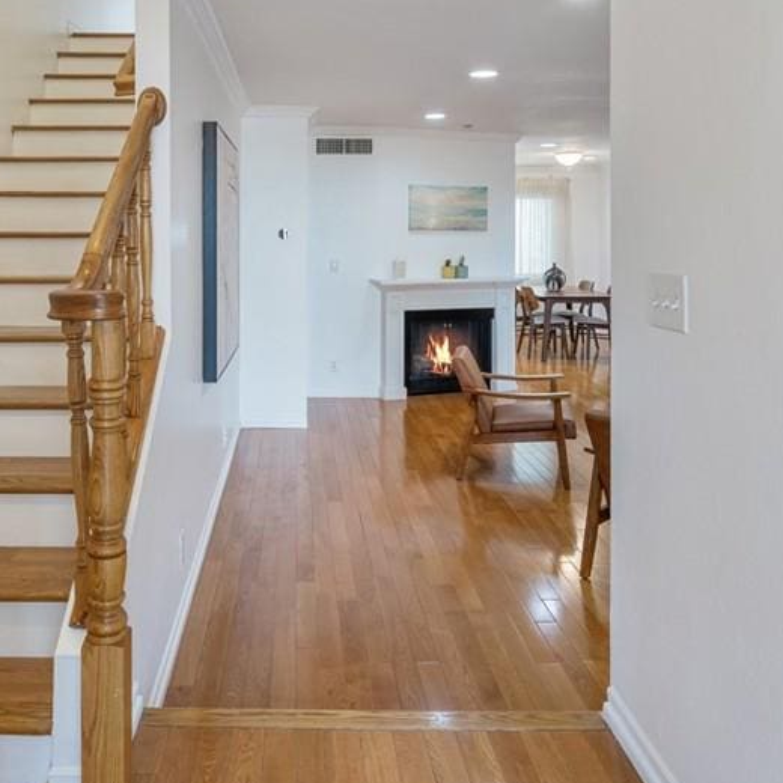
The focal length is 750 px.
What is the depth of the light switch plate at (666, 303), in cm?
165.1
